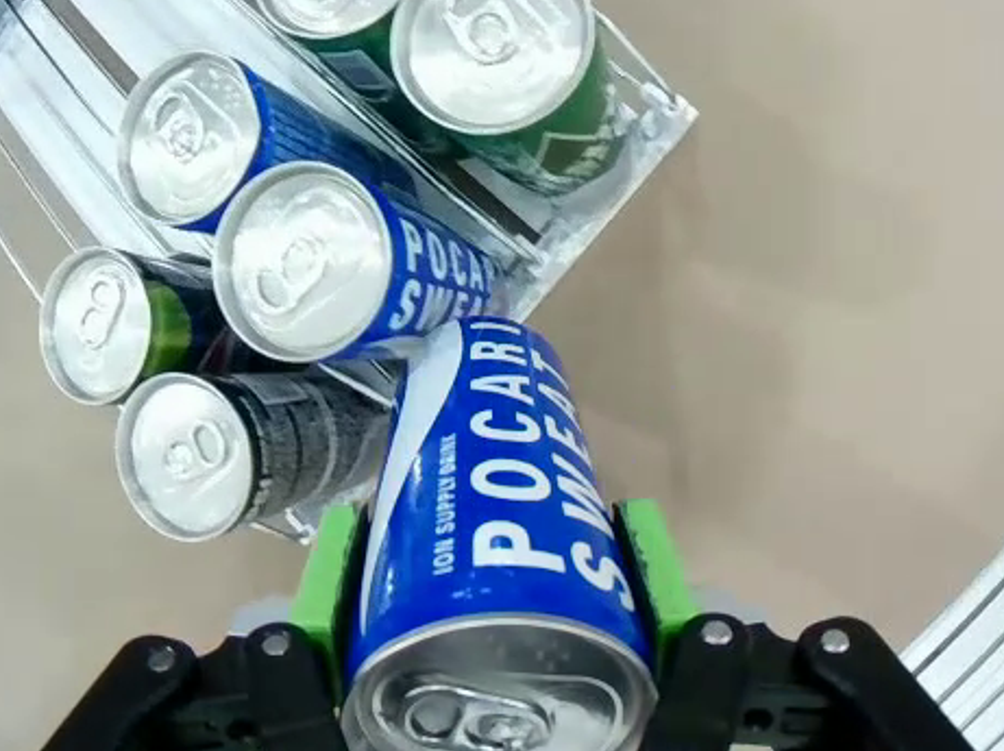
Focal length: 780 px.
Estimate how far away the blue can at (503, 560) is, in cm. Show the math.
True span ≈ 4.6 cm
Endpoints: (362, 560), (623, 560)
Span in the image = 623 − 362 = 261 px
Depth = focal length × true span / span in the image = 780 × 4.6 / 261 = 13.7 cm
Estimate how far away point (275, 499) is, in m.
0.235
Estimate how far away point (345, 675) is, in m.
0.111
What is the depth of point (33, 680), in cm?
39.2
